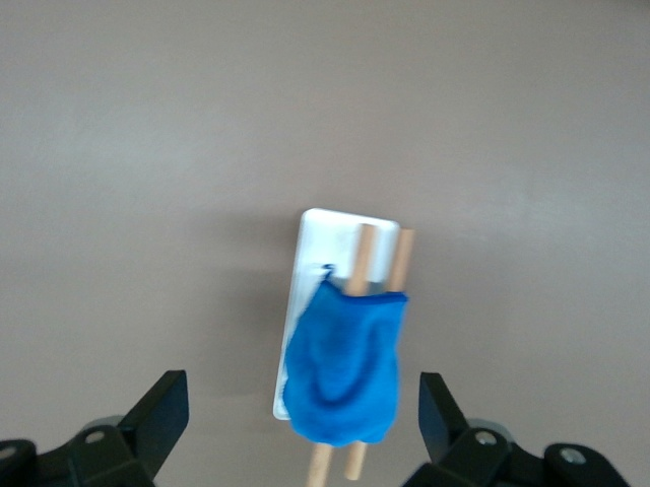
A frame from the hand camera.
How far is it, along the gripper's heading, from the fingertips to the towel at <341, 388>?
Around 0.146 m

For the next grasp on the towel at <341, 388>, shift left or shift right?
Right

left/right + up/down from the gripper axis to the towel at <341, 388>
0.021 m to the right, then 0.063 m down

